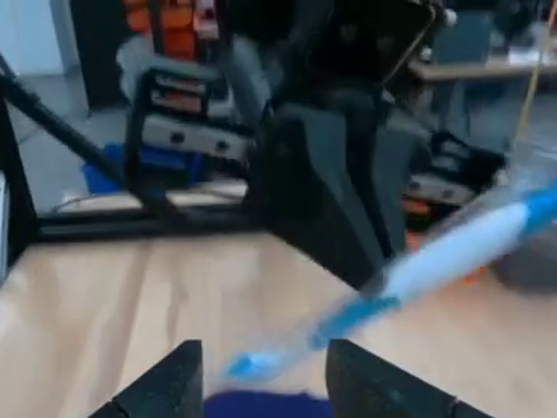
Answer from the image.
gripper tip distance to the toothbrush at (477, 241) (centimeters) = 7.2
